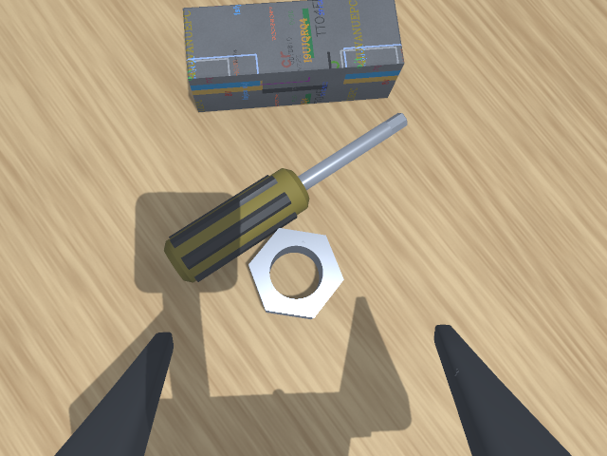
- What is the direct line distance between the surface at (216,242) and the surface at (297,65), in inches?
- 3.5 inches.
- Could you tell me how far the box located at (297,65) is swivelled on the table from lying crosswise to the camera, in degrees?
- 6 degrees.
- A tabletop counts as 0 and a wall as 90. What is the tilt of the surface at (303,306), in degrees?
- 0 degrees.
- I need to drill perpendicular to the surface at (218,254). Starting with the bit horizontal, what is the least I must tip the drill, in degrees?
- 36 degrees.
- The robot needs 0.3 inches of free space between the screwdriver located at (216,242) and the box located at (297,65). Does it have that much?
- Yes.
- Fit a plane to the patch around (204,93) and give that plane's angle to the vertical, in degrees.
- 0 degrees.
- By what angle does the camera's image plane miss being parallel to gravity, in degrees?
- 78 degrees.
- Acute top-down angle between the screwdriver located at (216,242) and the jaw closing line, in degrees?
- 33 degrees.
